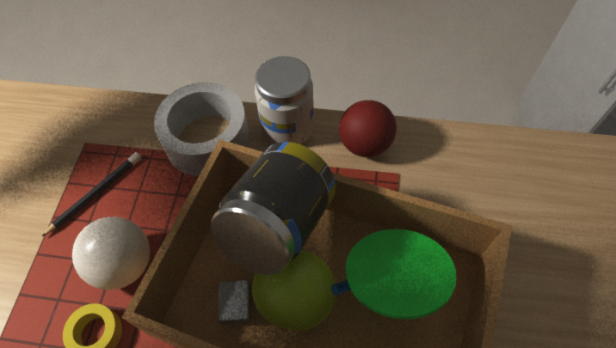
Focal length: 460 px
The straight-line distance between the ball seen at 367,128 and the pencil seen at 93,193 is thirteen inches.
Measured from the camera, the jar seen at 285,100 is nineteen inches away.
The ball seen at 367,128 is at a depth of twenty inches.
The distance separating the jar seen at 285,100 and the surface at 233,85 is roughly fifty-five inches.
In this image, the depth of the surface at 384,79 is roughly seventy-three inches.
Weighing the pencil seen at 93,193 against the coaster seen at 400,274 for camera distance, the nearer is the coaster.
